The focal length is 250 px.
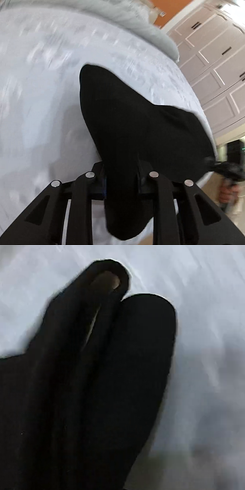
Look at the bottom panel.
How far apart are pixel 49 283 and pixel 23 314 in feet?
0.284

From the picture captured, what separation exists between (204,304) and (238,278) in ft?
0.138

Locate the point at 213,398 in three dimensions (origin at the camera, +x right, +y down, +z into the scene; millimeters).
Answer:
(65, 19, 167)

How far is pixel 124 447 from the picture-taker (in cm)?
9.0

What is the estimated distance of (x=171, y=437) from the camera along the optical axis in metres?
0.173

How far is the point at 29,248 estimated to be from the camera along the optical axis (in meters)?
0.713

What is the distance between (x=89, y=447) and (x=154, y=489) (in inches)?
3.91

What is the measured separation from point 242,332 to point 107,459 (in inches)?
5.66

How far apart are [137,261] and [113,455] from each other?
0.866 ft

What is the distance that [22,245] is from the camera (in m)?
0.818

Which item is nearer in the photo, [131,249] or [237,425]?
[237,425]

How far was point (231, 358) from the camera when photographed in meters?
0.170

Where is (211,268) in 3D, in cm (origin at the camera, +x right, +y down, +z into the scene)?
(8.8, -9.6, 21.4)

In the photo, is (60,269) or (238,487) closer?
(238,487)

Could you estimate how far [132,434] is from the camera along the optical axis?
0.092m

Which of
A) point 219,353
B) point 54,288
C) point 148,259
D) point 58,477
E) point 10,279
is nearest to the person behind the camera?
point 58,477

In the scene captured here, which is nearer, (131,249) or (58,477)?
(58,477)

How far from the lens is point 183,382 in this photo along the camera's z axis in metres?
0.187

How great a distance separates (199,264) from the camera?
0.226 metres

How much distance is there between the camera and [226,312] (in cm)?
18.7

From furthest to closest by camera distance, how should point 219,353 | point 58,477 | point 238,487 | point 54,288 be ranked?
point 54,288, point 219,353, point 238,487, point 58,477

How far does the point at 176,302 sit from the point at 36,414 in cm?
18.2

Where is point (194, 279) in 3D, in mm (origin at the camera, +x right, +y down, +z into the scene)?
(72, -86, 223)
